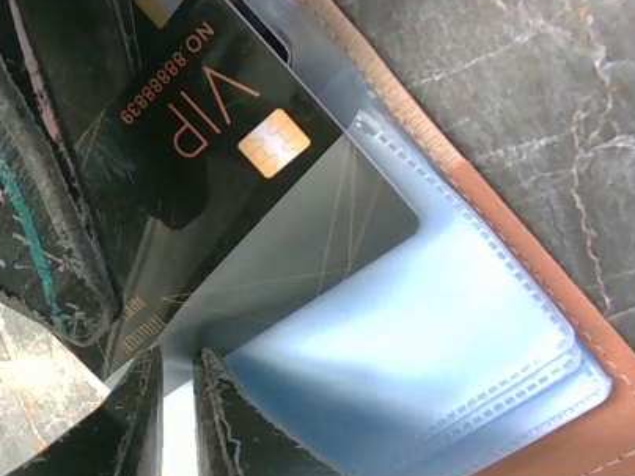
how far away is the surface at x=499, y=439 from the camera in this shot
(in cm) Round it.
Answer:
13 centimetres.
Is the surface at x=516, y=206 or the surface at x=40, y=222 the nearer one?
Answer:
The surface at x=40, y=222 is nearer.
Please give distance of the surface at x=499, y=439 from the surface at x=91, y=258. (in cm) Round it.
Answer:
8 centimetres
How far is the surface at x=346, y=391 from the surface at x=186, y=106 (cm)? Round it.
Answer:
approx 6 centimetres
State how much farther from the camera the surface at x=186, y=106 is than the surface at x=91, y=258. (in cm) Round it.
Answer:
Around 2 centimetres deeper.
